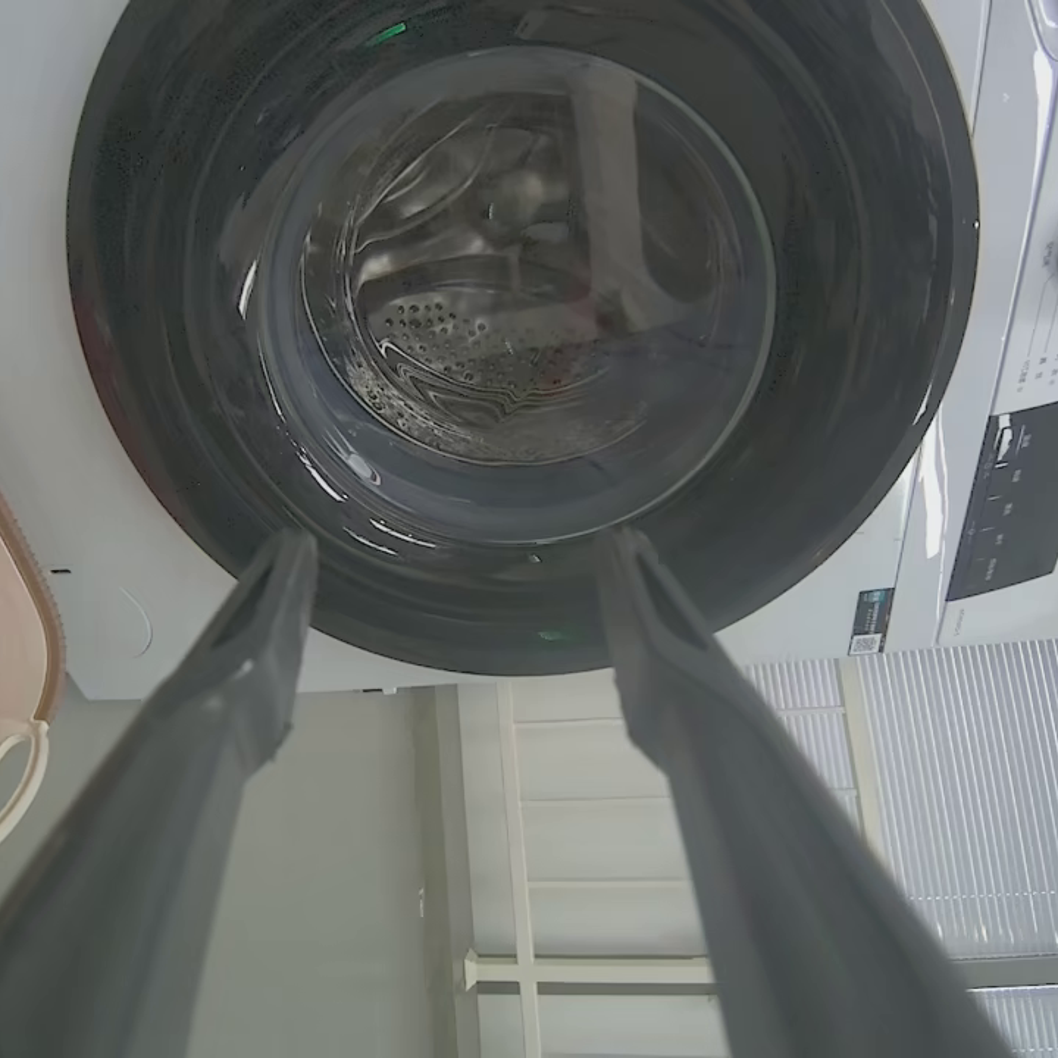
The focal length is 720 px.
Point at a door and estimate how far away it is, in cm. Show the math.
Position in the image: (146, 293)
Opposite edges: (81, 337), (960, 337)
Size in pixels = 960 - 81 = 879 px
Actual size ≈ 50.4 cm
Distance = focal length · actual size / size in pixels = 720 · 50.4 / 879 = 41.3 cm
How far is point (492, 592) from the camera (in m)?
0.524
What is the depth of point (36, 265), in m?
0.440
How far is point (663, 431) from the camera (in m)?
0.489
